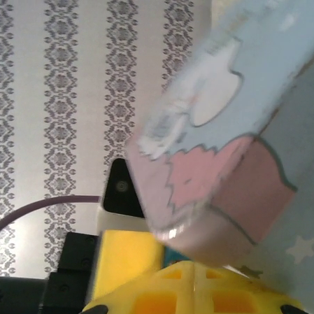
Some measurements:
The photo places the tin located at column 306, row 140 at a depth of 6 cm.
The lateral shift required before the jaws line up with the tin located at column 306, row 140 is 2 cm to the right.
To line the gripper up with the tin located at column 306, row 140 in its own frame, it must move 5 cm up.
